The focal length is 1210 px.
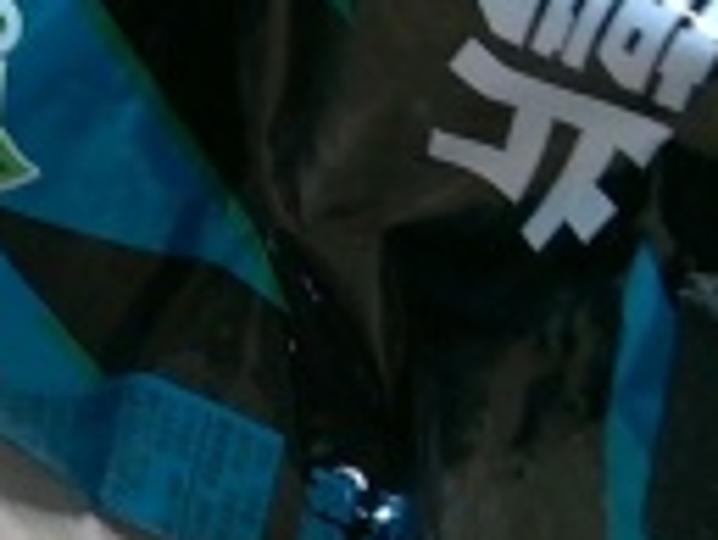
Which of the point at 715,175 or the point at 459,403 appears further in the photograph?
the point at 459,403

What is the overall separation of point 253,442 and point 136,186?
40mm

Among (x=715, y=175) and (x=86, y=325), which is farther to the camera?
(x=86, y=325)

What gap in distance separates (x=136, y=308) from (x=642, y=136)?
0.230 feet

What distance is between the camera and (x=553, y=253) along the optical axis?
13.2 cm

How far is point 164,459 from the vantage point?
6.79 inches

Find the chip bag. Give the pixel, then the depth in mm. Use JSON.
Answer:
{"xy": [448, 197], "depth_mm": 139}

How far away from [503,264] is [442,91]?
0.020 m

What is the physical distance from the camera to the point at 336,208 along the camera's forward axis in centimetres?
15.3

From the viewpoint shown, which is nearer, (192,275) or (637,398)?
(637,398)

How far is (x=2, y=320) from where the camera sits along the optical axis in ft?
0.511

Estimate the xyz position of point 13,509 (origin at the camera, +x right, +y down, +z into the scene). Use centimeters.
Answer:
(-5.1, 3.6, 17.5)

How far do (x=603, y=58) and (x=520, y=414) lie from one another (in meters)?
0.039

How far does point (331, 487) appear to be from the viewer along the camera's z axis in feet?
0.539

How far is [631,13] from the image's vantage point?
120 mm

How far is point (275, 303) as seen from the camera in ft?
0.535

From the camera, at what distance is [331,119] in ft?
0.477

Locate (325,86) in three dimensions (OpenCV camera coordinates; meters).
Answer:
(-0.004, -0.021, 0.143)
